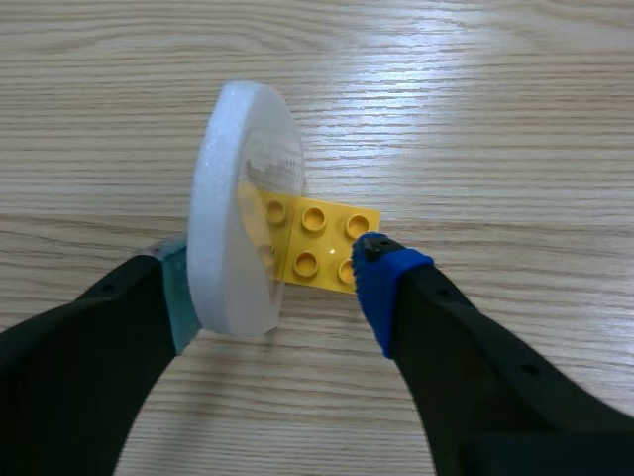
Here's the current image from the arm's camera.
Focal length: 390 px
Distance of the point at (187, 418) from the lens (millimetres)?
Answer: 158 millimetres
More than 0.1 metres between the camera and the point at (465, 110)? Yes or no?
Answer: yes
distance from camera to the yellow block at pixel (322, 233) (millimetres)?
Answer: 153 millimetres
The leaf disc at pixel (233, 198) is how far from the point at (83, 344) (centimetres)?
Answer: 4.4 centimetres
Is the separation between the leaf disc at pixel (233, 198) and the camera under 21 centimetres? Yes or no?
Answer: yes
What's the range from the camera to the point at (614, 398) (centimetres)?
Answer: 15.2 centimetres
